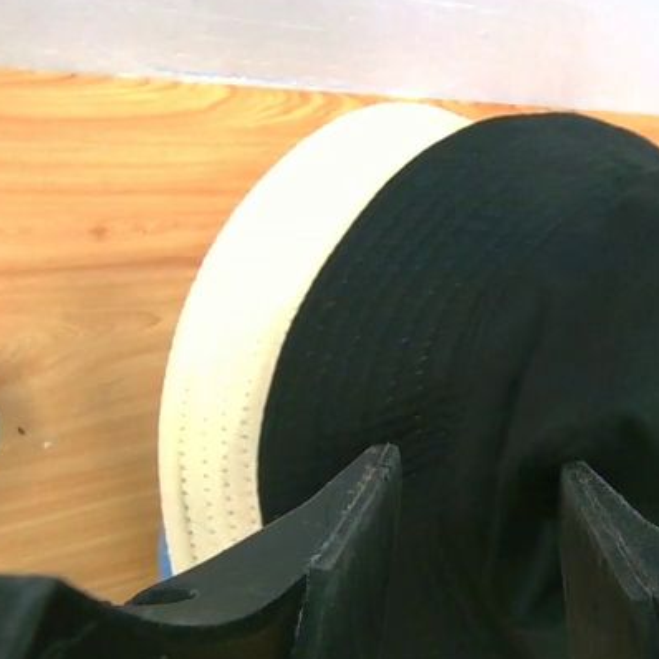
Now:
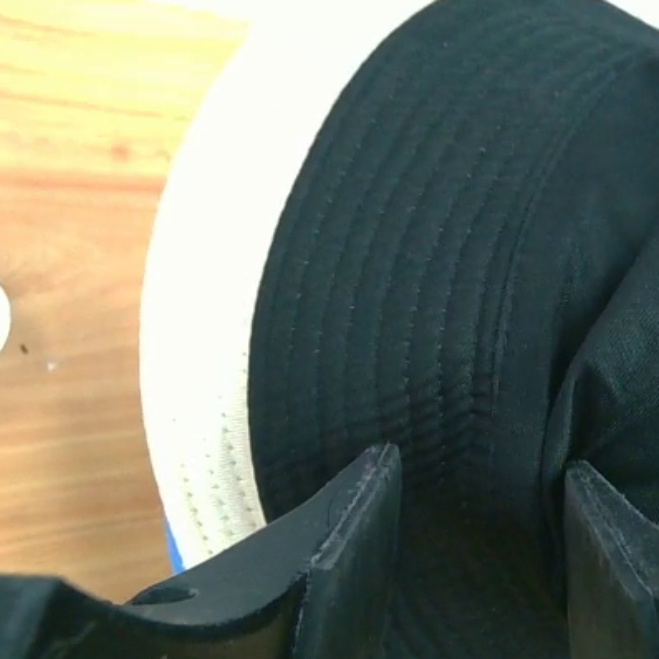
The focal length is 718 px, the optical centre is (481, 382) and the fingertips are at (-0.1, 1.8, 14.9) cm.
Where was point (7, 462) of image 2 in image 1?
[13, 538]
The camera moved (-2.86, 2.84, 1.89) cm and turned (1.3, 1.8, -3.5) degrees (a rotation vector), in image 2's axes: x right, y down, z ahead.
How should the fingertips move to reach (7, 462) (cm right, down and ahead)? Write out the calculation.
In image 1: (13, 538)
Lens distortion: small
Corrected for the turn = (13, 538) rotated by (-1.3, -1.8, 3.5) degrees = (-32, 528)
Shift in y = 528 − 462 = 66 px
Pixels from centre = 528 − 382 = 146 px
Depth = (focal length × move down − pixels from centre × move ahead) / shift = (718 × 2.84 − 146 × 1.89) / 66 = (2039.12 − 275.94) / 66 = 1763.18 / 66 = 26.7 cm
Right of the camera ≈ -17.9 cm
Down from the camera ≈ 3.0 cm
From the fingertips = (right, down, depth) − fingertips = (-17.9, 3.0, 26.7) − (-0.1, 1.8, 14.9) = (-17.8, 1.2, 11.8) cm
If I closed now, would that point be between the fingertips? no
